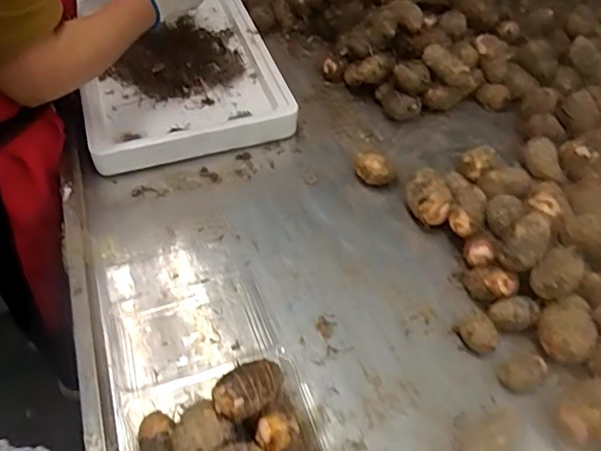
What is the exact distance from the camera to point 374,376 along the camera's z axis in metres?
0.599

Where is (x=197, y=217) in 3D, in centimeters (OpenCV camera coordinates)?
(-13.9, -1.1, 72.6)

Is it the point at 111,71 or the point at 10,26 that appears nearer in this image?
the point at 10,26

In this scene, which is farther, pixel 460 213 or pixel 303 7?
pixel 303 7

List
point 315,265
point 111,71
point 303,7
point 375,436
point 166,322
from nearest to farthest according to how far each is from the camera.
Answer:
1. point 375,436
2. point 166,322
3. point 315,265
4. point 111,71
5. point 303,7

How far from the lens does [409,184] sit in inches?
28.76

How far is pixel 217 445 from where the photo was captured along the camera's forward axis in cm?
47.6

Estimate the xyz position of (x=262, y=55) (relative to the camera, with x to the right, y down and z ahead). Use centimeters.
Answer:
(-6.5, -28.5, 91.5)

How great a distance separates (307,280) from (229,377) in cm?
20.5

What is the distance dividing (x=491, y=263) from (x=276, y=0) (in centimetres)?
64.4

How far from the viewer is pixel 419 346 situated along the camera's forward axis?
0.623 meters

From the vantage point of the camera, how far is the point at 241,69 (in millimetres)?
906

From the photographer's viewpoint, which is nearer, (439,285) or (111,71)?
(439,285)

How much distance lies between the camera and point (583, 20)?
98.1 centimetres

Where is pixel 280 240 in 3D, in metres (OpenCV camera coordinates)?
(-0.027, 0.019, 0.702)

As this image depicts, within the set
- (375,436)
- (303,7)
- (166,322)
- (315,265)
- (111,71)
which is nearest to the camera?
(375,436)

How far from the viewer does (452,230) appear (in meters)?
0.690

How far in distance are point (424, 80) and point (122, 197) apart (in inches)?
18.69

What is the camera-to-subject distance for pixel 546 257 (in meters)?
0.623

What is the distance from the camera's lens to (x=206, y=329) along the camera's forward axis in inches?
24.37

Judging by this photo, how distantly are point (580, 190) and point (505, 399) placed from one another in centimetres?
31.9

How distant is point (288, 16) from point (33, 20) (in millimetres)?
521

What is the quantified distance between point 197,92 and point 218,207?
241 mm
